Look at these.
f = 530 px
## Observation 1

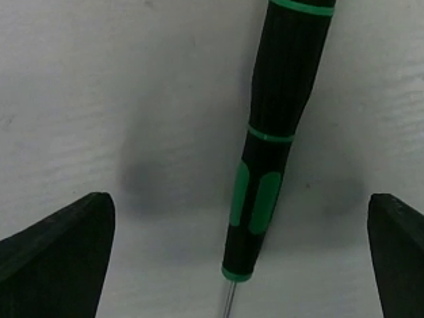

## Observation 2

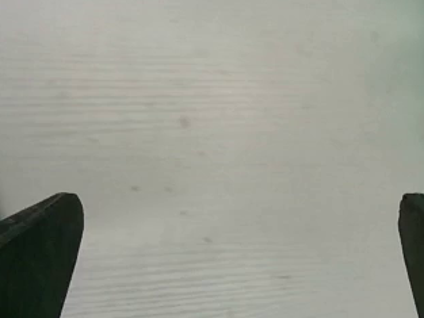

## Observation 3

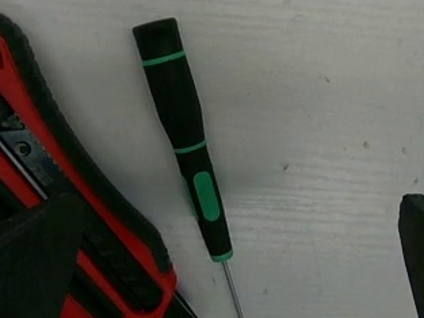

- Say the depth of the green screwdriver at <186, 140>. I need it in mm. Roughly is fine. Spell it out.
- One hundred ninety-nine millimetres.
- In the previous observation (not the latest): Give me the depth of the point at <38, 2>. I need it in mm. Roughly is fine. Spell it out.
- Two hundred sixty-nine millimetres.
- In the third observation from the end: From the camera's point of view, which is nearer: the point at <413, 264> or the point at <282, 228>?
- The point at <413, 264>.
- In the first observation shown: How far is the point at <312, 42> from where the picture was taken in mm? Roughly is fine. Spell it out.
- One hundred twenty-four millimetres.
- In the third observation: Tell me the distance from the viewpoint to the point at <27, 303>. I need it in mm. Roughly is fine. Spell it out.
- One hundred twenty-two millimetres.
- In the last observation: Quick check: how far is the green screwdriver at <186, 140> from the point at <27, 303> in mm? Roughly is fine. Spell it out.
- Ninety-two millimetres.
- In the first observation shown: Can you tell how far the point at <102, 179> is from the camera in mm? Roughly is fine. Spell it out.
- One hundred fifty-seven millimetres.
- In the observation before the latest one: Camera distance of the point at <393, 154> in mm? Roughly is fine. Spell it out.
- Three hundred forty millimetres.
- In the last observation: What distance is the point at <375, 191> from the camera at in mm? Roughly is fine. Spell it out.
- Two hundred twenty-four millimetres.
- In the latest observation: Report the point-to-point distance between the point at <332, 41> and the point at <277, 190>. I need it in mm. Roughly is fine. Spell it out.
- Sixty-five millimetres.
